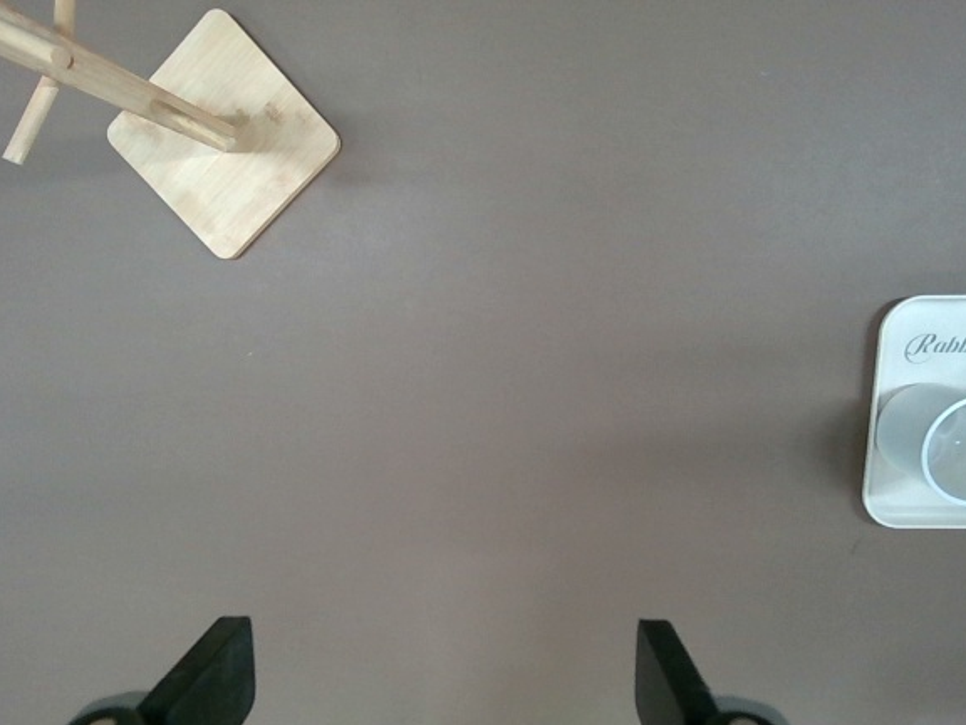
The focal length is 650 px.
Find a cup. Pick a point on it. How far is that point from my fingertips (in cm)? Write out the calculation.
Where the fingertips would meet: at (444, 655), depth ≈ 16.4 cm
Cup: at (951, 437), depth ≈ 60.8 cm
Forward = object depth − fingertip depth = 60.8 − 16.4 = 44.4 cm
Right of the fingertips ≈ 45.1 cm
Down from the fingertips ≈ -3.7 cm
Total distance = √(forward² + right² + down²) = √(44.4² + 45.1² + (-3.7)²) = 63.4 cm
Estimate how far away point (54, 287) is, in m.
0.638
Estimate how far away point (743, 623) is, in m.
0.659
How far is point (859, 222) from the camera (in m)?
0.580
